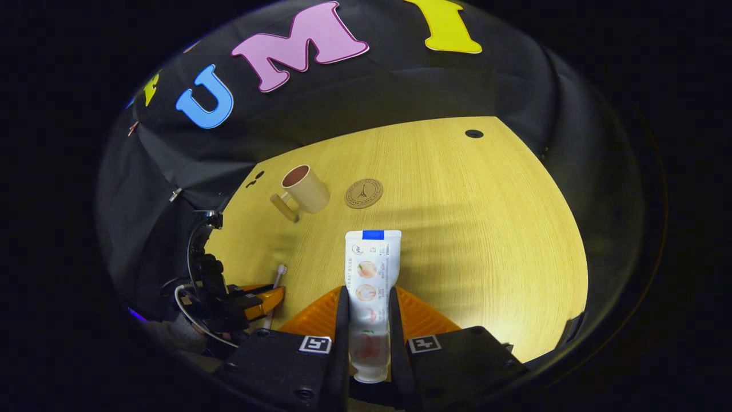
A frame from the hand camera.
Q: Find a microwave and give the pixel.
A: Not found
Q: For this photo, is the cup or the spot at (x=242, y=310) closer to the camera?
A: The spot at (x=242, y=310)
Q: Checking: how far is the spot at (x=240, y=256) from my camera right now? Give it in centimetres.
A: 43.4 cm
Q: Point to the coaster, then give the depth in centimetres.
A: (x=364, y=192), 40.9 cm
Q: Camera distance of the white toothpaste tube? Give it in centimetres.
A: 12.4 cm
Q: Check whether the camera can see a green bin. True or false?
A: False
